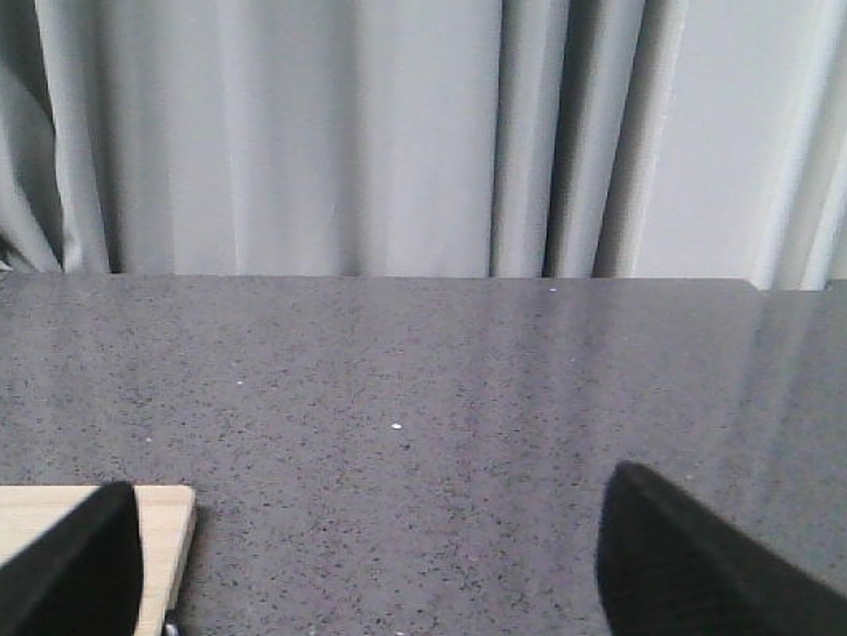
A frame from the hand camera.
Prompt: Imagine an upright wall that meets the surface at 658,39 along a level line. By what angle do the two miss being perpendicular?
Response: 87°

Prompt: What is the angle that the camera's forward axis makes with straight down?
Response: 64°

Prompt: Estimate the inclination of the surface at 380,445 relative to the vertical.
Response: 90°

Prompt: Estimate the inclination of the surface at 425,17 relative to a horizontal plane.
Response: 88°

